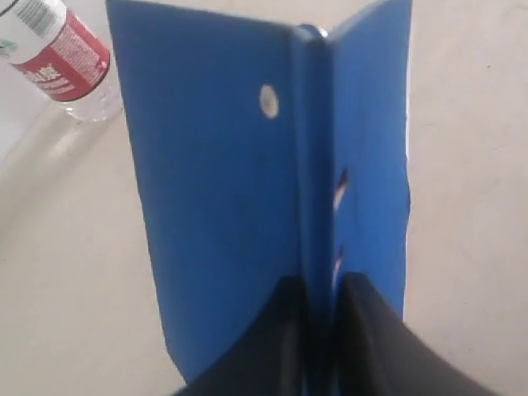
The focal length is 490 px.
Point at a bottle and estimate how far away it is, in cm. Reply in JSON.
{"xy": [46, 42], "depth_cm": 37.0}
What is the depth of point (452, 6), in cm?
39.7
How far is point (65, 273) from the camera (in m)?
0.40
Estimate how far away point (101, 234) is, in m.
0.41
